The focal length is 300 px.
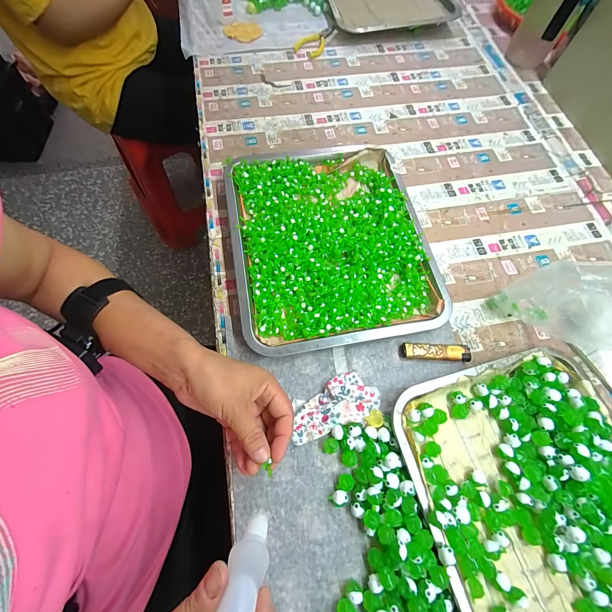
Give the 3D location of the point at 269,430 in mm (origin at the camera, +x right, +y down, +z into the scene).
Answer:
(-37, 129, 309)

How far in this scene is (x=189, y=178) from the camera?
138.4 centimetres

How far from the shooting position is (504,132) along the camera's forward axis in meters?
0.527

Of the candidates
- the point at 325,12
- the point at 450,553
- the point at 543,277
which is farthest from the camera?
the point at 325,12

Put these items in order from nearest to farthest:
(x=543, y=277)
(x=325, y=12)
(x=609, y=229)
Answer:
(x=543, y=277)
(x=609, y=229)
(x=325, y=12)

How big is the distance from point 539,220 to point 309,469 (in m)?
0.488

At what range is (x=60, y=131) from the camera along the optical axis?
147.8 centimetres

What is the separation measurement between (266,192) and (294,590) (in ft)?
1.510

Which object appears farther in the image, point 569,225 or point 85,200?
point 85,200

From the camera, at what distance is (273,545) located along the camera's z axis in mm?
287

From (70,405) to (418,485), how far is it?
305 millimetres

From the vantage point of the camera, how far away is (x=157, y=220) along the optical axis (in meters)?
1.054

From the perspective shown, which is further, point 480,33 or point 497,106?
point 480,33

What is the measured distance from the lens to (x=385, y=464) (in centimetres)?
30.2

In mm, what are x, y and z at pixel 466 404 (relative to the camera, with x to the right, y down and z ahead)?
(182, 111, 338)

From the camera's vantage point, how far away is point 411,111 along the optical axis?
54.3 cm

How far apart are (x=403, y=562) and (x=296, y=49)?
0.841 metres

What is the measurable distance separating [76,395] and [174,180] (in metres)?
1.439

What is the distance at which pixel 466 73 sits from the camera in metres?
0.592

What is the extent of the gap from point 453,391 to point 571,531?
0.157m

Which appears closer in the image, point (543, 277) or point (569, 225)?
point (543, 277)

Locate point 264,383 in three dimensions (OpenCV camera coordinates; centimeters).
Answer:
(-4.1, 7.8, 29.9)

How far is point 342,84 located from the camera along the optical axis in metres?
0.569
